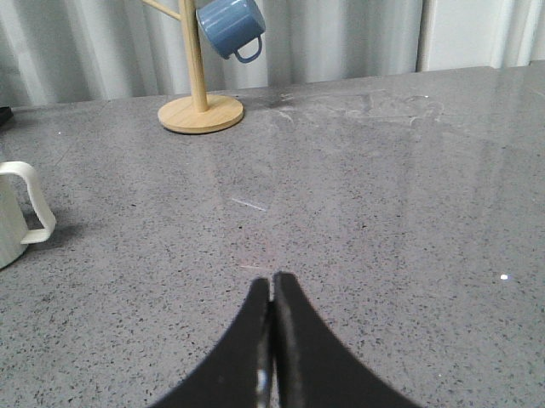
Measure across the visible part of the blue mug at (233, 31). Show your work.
Physical size ≈ 8.0 cm
Edge pixels: (203, 31), (264, 31)
Size in pixels = 264 - 203 = 61 px
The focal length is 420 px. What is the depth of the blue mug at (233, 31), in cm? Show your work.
Distance = focal length · physical size / size in pixels = 420 · 8.0 / 61 = 55.1 cm
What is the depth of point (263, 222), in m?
0.40
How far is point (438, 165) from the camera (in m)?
0.47
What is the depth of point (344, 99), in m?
0.66
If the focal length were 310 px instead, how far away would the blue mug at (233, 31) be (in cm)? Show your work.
Distance = focal length · physical size / size in pixels = 310 · 8.0 / 61 = 40.7 cm
